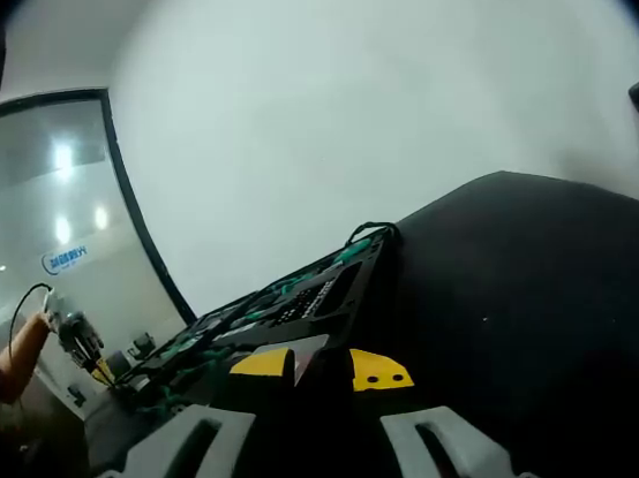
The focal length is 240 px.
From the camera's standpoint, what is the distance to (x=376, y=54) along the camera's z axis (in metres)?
0.435

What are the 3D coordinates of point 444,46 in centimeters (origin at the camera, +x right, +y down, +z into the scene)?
(28.1, -44.0, 36.7)

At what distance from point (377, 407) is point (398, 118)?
0.545 meters

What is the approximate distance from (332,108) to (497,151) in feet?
1.303

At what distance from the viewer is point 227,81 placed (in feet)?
1.939

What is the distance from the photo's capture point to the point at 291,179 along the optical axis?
2.024 feet

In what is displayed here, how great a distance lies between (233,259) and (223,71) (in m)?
0.624

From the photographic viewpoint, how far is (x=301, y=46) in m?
0.486

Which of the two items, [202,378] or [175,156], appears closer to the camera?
[202,378]

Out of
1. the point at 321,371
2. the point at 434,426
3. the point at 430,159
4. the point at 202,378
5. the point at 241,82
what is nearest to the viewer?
the point at 434,426

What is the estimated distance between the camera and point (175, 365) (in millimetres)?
243

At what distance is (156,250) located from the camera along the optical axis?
96.3 cm

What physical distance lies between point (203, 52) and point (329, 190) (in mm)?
681

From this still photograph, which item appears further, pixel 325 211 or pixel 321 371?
pixel 325 211

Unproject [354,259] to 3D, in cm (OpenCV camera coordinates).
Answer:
(4.0, 2.4, 27.8)

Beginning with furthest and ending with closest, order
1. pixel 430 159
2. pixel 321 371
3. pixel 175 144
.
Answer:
pixel 175 144
pixel 430 159
pixel 321 371

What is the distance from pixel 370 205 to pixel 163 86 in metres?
0.941

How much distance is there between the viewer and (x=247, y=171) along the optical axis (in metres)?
0.659

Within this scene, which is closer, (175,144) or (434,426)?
(434,426)

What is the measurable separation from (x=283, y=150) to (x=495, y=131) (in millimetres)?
524

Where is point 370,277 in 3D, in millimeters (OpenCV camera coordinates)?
(41, 30, 190)

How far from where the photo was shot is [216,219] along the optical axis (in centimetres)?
75.8

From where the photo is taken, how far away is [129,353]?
702 millimetres
